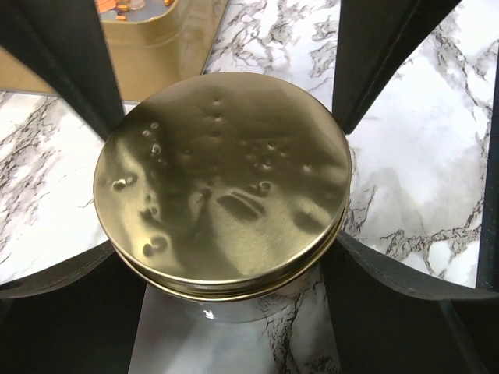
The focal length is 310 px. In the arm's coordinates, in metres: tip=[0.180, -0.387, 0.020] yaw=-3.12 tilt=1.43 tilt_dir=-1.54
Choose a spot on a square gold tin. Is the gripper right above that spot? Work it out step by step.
Square gold tin: pixel (161, 51)
Where the gripper would land: (238, 229)
Gap right in the image ≈ -0.042 m
Gap up in the image ≈ 0.092 m
Image right, in the arm's axes = (cos(yaw), sin(yaw)) = (cos(-3.12), sin(-3.12)) = (-1.000, -0.022)
Image up, in the arm's axes = (-sin(yaw), cos(yaw)) = (0.022, -1.000)
Move = gap right × image right + gap up × image up = -0.042 × (-1.000, -0.022) + 0.092 × (0.022, -1.000) = (0.044, -0.091) m
Target = tip + move = (0.180, -0.387) + (0.044, -0.091) = (0.224, -0.478) m
Length of the move = √(0.044² + (-0.091)²) = 0.101 m
Lined up (within 0.02 m)? 0.101 ≥ 0.02, so no
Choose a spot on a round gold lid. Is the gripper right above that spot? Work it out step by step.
Round gold lid: pixel (222, 178)
Where the gripper would land: (238, 229)
Gap right in the image ≈ 0.000 m
Gap up in the image ≈ -0.011 m, ignoring height (the point only appears above the landing spot because of the viewpoint)
Image right, in the arm's axes = (cos(yaw), sin(yaw)) = (cos(-3.12), sin(-3.12)) = (-1.000, -0.022)
Image up, in the arm's axes = (-sin(yaw), cos(yaw)) = (0.022, -1.000)
Move = gap right × image right + gap up × image up = 0.000 × (-1.000, -0.022) + (-0.011) × (0.022, -1.000) = (0.000, 0.011) m
Target = tip + move = (0.180, -0.387) + (0.000, 0.011) = (0.180, -0.376) m
Length of the move = √(0.000² + 0.011²) = 0.011 m
Lined up (within 0.02 m)? 0.011 < 0.02, so yes
